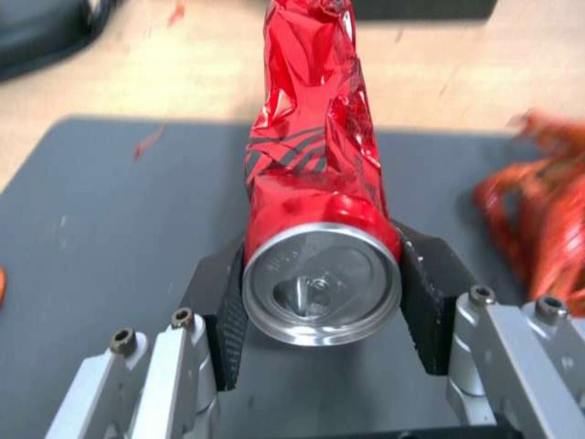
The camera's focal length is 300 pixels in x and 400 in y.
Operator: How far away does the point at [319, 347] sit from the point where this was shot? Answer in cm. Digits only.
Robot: 12.9
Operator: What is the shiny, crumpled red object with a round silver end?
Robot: A crushed drink can
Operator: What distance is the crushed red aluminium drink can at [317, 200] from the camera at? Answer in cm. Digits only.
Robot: 8.8
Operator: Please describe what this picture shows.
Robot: A robotic or hand-held gripper holds a crumpled metallic item over a dark grey mat on a light wooden surface, with a blurred orange-red object to the right.
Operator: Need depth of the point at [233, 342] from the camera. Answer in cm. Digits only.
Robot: 8.5
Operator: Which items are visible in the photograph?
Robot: Crushed red can, gripper jaws, dark grey mat, orange-red object, black objects, light wooden surface
